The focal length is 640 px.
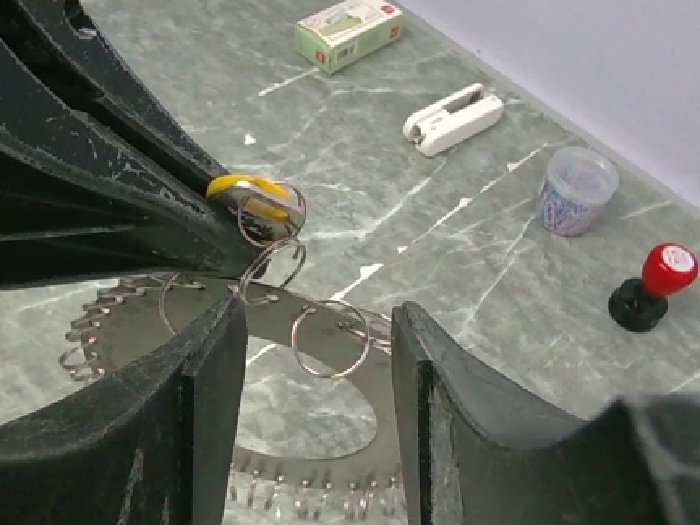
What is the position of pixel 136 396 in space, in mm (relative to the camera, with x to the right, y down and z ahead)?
(-30, 18, 88)

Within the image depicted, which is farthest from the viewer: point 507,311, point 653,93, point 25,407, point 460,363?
point 653,93

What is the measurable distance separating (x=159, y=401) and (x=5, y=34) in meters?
0.086

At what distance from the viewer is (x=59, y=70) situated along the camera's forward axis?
133 millimetres

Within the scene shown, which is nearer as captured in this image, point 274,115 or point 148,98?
point 148,98

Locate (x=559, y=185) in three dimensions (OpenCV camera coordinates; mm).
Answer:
(178, -66, 541)

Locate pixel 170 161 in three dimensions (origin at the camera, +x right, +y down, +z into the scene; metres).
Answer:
(-0.044, -0.025, 0.155)

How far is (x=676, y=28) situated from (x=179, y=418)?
602 mm

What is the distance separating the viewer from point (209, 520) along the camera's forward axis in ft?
0.356

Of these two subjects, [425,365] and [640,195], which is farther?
[640,195]

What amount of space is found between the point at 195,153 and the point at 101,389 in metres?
0.082

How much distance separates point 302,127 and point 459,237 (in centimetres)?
18.7

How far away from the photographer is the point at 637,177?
64.1cm

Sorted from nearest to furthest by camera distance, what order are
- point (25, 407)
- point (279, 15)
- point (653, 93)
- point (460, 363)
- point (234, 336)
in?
1. point (460, 363)
2. point (234, 336)
3. point (25, 407)
4. point (653, 93)
5. point (279, 15)

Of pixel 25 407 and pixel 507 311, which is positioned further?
pixel 507 311

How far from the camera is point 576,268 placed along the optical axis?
0.548m

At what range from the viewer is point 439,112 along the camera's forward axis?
1.974 feet

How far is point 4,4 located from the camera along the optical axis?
119mm

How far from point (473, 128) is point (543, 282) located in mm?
173

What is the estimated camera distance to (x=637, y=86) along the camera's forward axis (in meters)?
0.608

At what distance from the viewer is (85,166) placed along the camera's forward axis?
0.435ft

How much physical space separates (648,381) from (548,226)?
154mm

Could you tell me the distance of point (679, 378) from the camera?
496 millimetres
